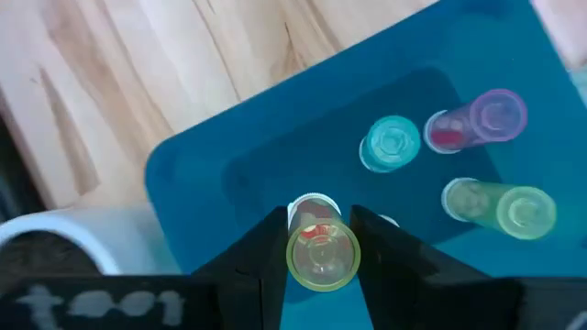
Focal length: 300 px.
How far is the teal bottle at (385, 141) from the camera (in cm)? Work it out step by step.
Real size ≈ 2.2 cm
Edges: (370, 126), (407, 163)
Size in the image = √((407 − 370)² + (163 − 126)²) = 52 px
Distance = focal length × real size ÷ size in the image = 300 × 2.2 ÷ 52 = 12.7 cm
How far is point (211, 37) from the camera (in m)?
0.204
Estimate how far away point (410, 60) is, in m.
0.177
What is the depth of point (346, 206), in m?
0.189
